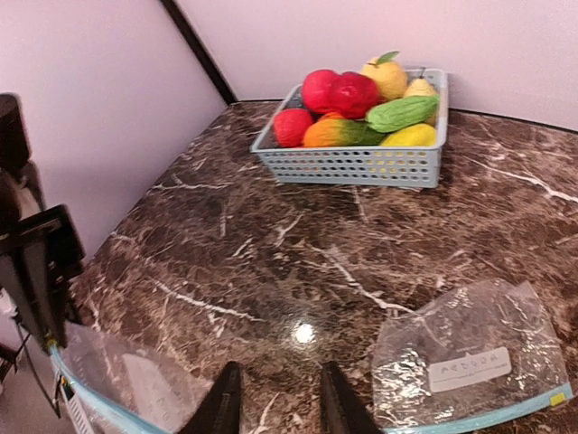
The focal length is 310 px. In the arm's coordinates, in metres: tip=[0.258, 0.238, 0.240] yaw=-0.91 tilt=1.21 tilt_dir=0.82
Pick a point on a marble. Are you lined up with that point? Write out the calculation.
Marble: pixel (229, 257)
Where the gripper would land if lowered vertically: (376, 416)
Error right in the image ≈ -0.191 m
Error up in the image ≈ 0.250 m
Image right, in the arm's axes = (cos(yaw), sin(yaw)) = (cos(-0.91), sin(-0.91)) = (0.614, -0.790)
Image up, in the arm's axes = (-sin(yaw), cos(yaw)) = (0.790, 0.614)
Move = error right × image right + error up × image up = -0.191 × (0.614, -0.790) + 0.250 × (0.790, 0.614) = (0.080, 0.304) m
Target = tip + move = (0.258, 0.238) + (0.080, 0.304) = (0.338, 0.542) m
Distance to move = √(0.080² + 0.304²) = 0.314 m
Lined up (within 0.02 m)? 0.314 ≥ 0.02, so no
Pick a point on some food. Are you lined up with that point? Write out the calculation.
Food: pixel (390, 117)
Where the gripper would land if lowered vertically: (376, 416)
Error right in the image ≈ 0.098 m
Error up in the image ≈ 0.331 m
Image right, in the arm's axes = (cos(yaw), sin(yaw)) = (cos(-0.91), sin(-0.91)) = (0.614, -0.790)
Image up, in the arm's axes = (-sin(yaw), cos(yaw)) = (0.790, 0.614)
Move = error right × image right + error up × image up = 0.098 × (0.614, -0.790) + 0.331 × (0.790, 0.614) = (0.322, 0.126) m
Target = tip + move = (0.258, 0.238) + (0.322, 0.126) = (0.580, 0.364) m
Distance to move = √(0.322² + 0.126²) = 0.346 m
Lined up (within 0.02 m)? 0.346 ≥ 0.02, so no
